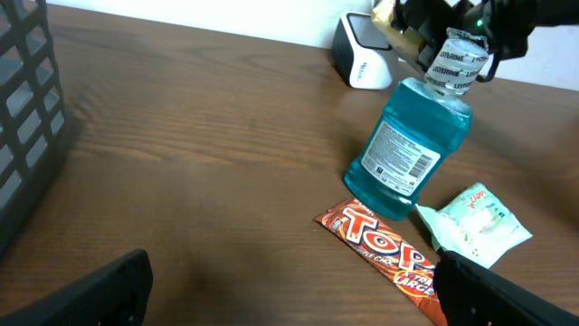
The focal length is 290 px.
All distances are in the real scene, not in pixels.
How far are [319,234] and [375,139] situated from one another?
0.342 ft

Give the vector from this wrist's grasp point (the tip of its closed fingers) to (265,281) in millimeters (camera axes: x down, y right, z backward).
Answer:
(59, -20, -137)

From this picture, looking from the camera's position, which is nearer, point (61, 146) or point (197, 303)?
point (197, 303)

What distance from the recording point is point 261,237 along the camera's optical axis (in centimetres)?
25.9

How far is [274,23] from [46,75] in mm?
431

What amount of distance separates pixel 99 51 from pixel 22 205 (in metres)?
0.29

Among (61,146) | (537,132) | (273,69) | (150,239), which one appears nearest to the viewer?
(150,239)

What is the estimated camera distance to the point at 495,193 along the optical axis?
38.2cm

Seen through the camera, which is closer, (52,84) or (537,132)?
(52,84)

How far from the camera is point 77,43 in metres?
0.41

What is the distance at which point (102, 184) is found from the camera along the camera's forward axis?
26.1cm

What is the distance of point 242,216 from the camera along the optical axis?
27.0 centimetres

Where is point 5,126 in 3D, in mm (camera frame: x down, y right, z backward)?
(-22, -167, -170)

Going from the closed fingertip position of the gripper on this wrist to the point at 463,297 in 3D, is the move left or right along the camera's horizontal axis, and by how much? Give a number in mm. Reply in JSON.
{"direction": "right", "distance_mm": 46}

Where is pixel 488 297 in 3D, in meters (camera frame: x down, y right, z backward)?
(0.031, 0.046, -0.067)

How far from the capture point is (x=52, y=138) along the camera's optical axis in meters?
0.23

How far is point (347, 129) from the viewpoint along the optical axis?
0.41 metres

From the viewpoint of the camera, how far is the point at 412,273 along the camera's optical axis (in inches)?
9.67

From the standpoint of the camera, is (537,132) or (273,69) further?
(537,132)

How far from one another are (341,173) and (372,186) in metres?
0.05

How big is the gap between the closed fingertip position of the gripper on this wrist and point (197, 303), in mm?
147

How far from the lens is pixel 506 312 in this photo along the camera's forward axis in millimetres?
62

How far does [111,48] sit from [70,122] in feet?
0.58

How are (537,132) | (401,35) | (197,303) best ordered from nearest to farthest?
(197,303) → (401,35) → (537,132)

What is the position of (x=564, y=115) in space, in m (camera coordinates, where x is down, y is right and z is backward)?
(-0.106, 0.596, -0.636)

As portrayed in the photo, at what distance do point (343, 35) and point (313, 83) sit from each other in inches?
4.05

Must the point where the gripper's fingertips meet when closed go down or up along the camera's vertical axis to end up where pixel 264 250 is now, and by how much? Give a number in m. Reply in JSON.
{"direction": "down", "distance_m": 0.040}
